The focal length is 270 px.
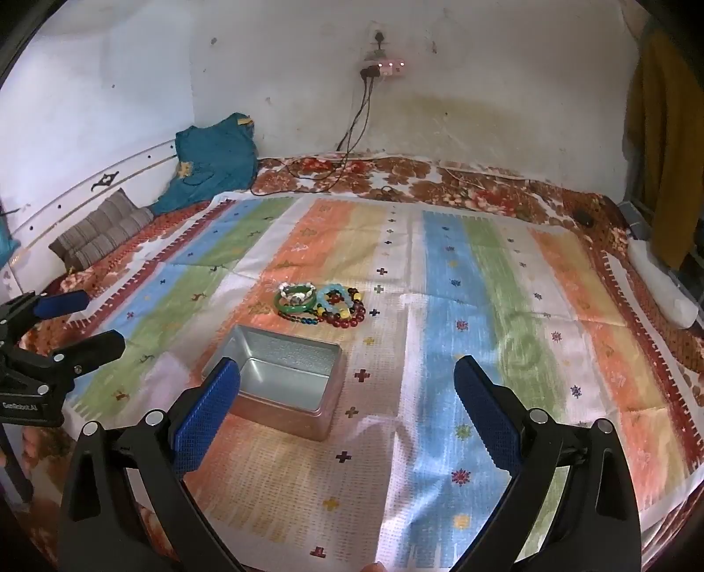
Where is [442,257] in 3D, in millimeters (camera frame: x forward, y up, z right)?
(540, 64, 190)

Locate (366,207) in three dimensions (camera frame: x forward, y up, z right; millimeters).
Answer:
(736, 224, 41)

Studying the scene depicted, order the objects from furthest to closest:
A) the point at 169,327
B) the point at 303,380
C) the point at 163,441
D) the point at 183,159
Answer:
1. the point at 183,159
2. the point at 169,327
3. the point at 303,380
4. the point at 163,441

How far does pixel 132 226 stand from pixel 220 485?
0.859 metres

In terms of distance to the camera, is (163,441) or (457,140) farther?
(457,140)

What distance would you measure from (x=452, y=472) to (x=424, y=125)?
41.26 inches

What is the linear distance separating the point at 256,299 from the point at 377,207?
0.455 meters

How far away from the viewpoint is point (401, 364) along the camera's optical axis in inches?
13.17

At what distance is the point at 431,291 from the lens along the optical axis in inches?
17.83

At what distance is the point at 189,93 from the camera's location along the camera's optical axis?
0.916 meters

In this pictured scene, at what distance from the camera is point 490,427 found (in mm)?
76

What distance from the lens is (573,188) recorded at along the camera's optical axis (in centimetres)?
78.9

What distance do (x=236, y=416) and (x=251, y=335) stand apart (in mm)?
104

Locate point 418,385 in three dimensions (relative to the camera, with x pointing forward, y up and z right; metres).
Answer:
(0.311, -0.120, 0.082)

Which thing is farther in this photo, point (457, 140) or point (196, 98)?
point (196, 98)

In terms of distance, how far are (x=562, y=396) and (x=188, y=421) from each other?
1.369 ft

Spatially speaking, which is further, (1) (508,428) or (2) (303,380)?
(2) (303,380)

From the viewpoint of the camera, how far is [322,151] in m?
1.035

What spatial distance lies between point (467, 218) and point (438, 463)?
661mm

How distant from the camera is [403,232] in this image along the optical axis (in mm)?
624

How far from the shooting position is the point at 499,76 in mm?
647

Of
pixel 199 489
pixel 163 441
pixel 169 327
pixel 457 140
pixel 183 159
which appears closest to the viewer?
pixel 163 441

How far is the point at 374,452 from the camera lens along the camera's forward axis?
0.240 metres
